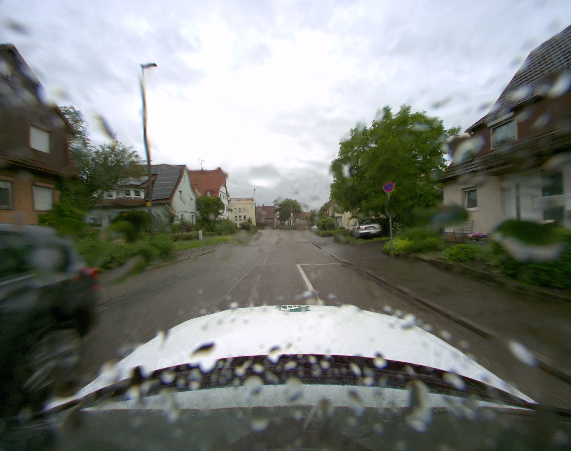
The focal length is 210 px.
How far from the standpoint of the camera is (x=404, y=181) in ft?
44.0

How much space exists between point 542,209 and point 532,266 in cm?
467

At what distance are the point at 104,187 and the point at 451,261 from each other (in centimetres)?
1866

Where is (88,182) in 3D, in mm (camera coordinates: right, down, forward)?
(-13483, -2766, 14315)

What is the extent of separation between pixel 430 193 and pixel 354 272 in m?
9.65

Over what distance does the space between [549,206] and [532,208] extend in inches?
14.6

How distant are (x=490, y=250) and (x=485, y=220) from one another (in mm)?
4854

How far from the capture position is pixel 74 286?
2216mm

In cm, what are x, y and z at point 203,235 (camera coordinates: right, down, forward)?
(-972, 123, 2398)

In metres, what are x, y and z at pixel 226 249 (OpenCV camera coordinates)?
(-4.43, 1.72, 14.99)

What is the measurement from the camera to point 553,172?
644 cm

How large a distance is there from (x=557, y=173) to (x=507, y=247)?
446cm

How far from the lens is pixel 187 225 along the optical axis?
21.7 m

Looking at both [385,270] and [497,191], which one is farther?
[497,191]

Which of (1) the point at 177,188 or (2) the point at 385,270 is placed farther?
(1) the point at 177,188

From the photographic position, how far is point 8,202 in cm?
1053

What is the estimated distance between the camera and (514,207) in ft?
24.9

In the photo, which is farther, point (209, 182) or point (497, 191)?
point (209, 182)

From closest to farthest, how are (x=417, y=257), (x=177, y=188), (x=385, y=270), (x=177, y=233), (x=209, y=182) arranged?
(x=385, y=270), (x=417, y=257), (x=177, y=233), (x=177, y=188), (x=209, y=182)

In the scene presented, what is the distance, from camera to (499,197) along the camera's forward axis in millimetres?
7890

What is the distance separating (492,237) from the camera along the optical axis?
469 cm

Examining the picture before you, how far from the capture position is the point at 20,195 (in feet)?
29.4

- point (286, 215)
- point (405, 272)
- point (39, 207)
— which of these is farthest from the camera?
point (286, 215)
